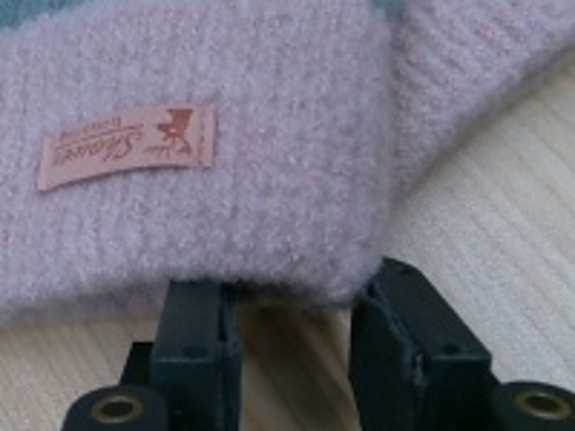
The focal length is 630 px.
Q1. From where this photo was taken, how far away is the small sewn label at x=125, y=145? I need it in millimeters. Digits only.
A1. 98

Q2. Is it the pink cuff at x=130, y=219 or the surface at x=533, y=47 that's farther from the camera?
A2. surface at x=533, y=47

Q3. Which one is closer up, the surface at x=99, y=285 or the surface at x=136, y=409?
A3. surface at x=136, y=409

Q4. How long would a straight line from the pink cuff at x=130, y=219 to the small sewn label at x=125, y=145 be? I need it in millimeters. Digits only.
A4. 12

Q5. Given the surface at x=96, y=349 and the surface at x=461, y=415, return the one farther from the camera.
A5. surface at x=96, y=349

Q6. What depth does the camera see the surface at x=539, y=61 at? I need it in millimeters. Digits only.
A6. 123

Q7. Tell me how far into the scene the surface at x=38, y=162 sits, measured from the camera. I need it in millimeters. Digits only.
A7. 102

